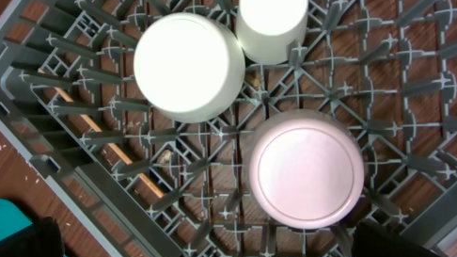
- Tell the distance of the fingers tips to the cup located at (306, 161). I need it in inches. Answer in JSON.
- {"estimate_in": 7.7}
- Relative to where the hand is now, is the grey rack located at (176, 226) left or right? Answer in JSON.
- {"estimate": "left"}
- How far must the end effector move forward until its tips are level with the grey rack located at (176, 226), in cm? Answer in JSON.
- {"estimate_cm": 22.4}
